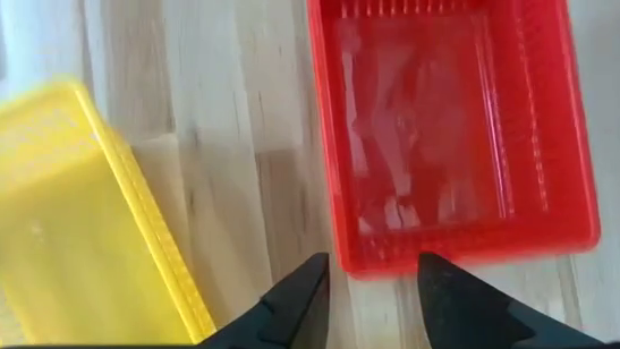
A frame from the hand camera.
### Which side of the red basket at (461,181) do I nudge, right or left, so it ends up farther from the middle of the image?
Left

### In standard image coordinates, is the x value of the red basket at (461,181) less than half the image width?
No

